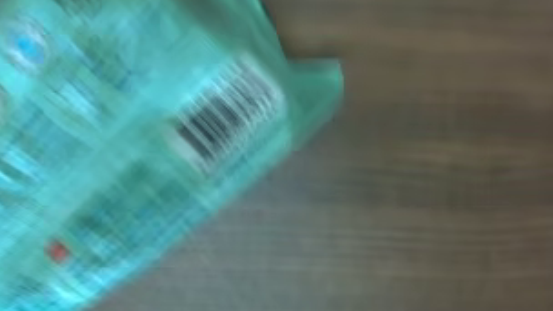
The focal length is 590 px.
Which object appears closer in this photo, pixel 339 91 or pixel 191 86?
pixel 191 86

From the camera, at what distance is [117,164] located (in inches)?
5.51

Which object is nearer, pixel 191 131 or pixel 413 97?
pixel 191 131

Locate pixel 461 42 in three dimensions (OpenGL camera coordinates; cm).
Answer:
(4.6, 2.9, -16.5)

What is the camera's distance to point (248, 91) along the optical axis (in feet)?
0.439

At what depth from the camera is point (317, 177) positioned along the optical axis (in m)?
0.180

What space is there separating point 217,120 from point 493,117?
3.25 inches

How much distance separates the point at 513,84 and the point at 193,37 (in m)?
0.092

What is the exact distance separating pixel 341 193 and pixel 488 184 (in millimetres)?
42

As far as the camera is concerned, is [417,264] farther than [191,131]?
Yes

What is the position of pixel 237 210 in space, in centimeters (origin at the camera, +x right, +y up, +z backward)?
(-1.3, -1.7, -18.3)

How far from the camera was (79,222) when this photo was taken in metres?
0.146

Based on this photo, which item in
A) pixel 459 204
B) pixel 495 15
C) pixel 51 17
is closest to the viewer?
pixel 51 17

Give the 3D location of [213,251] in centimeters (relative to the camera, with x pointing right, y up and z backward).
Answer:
(-2.1, -3.1, -19.0)

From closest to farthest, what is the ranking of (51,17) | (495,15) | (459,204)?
1. (51,17)
2. (495,15)
3. (459,204)

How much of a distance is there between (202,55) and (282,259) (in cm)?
8.8

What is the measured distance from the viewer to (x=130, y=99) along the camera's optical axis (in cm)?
13.3

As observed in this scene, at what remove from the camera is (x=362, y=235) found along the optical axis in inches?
7.59

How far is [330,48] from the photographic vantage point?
16.1cm

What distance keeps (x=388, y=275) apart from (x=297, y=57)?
0.083 metres

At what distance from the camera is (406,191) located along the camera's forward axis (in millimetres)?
186

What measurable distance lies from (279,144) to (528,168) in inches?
3.22

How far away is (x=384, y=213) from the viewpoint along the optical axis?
0.621 ft
